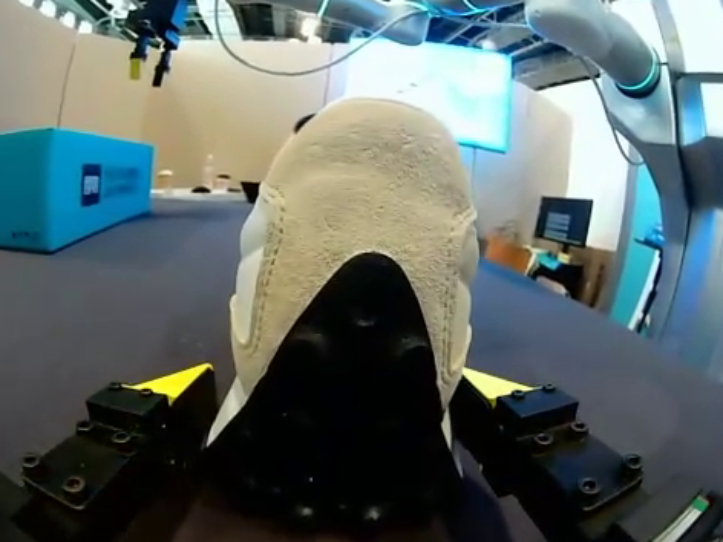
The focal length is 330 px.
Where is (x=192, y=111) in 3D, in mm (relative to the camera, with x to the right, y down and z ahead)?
(-1260, -1197, 1978)

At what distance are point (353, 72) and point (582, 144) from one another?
2264 mm

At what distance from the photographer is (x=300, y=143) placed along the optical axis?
6.3 centimetres

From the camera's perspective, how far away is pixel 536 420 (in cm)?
6.7

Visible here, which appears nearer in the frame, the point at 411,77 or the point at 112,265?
the point at 112,265

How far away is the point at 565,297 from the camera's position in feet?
1.224

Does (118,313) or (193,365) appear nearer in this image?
(193,365)

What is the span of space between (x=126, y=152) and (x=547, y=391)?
58.6 centimetres

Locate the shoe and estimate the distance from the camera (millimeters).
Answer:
(362, 227), 58 millimeters

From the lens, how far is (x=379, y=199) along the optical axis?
58 millimetres

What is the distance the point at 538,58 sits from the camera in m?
3.632

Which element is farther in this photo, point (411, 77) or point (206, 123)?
point (206, 123)

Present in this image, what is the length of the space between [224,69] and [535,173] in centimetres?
260.4

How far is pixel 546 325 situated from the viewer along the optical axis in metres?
0.274

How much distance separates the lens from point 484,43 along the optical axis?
396.8 cm

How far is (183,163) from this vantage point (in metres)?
2.067

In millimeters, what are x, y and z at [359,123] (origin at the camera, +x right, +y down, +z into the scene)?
(0, -29, 59)

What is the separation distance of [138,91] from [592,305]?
411.8cm
